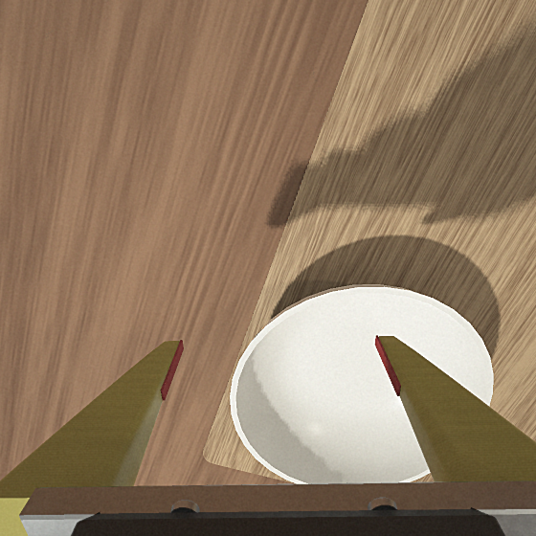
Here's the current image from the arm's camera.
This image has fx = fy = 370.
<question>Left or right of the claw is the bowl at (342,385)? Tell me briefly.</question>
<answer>Hmm, right.</answer>
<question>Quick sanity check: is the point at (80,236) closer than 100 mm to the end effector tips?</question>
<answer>no</answer>
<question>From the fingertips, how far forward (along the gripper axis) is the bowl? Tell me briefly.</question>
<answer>64 mm.</answer>
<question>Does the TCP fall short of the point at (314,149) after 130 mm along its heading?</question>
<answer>no</answer>
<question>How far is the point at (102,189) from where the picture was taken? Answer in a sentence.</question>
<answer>Its depth is about 179 mm.</answer>
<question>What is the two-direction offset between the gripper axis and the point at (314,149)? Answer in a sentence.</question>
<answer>Adjust 17 mm right and 58 mm up.</answer>
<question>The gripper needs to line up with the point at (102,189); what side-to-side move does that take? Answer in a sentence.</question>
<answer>My estimate is 85 mm left.</answer>
